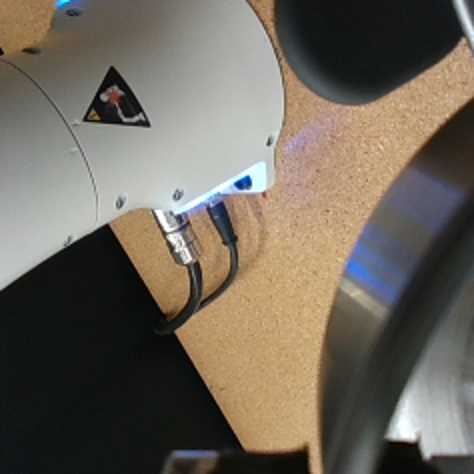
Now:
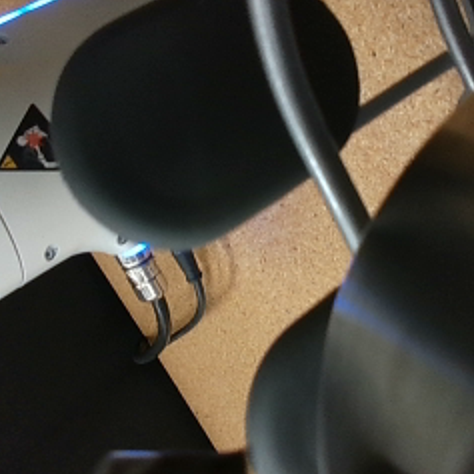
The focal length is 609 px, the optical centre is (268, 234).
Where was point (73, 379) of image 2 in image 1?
[96, 350]
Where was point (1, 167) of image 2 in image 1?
[87, 118]
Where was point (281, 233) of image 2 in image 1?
[314, 196]
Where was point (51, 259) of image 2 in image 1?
[119, 207]
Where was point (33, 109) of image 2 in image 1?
[112, 70]
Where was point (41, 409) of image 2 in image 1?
[66, 377]
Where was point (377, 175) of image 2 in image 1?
[412, 135]
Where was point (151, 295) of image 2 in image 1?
[187, 258]
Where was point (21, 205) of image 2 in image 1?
[102, 153]
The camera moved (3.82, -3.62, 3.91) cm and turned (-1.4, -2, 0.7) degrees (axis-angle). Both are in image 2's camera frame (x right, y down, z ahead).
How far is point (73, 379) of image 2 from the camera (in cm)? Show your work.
In image 1: (96, 350)
Lens distortion: small
With the camera's turn undone = (96, 350) rotated by (1.4, 2, -0.7) degrees = (121, 336)
Parallax in x = 121 − 73 = 48 px
Pixels from centre = 121 − 268 = -147 px
Depth = (focal length × move right − pixels from centre × move ahead) ÷ parallax = (609 × 3.82 − (-147) × 3.91) ÷ 48 = (2326.38 − (-574.77)) ÷ 48 = 2901.15 ÷ 48 = 60.4 cm
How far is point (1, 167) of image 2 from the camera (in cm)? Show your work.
In image 1: (87, 118)
Lens distortion: small
With the camera's turn undone = (87, 118) rotated by (1.4, 2, -0.7) degrees = (108, 106)
Parallax in x = 108 − 1 = 107 px
Pixels from centre = 108 − 268 = -160 px
Depth = (focal length × move right − pixels from centre × move ahead) ÷ parallax = (609 × 3.82 − (-160) × 3.91) ÷ 107 = (2326.38 − (-625.6)) ÷ 107 = 2951.98 ÷ 107 = 27.6 cm
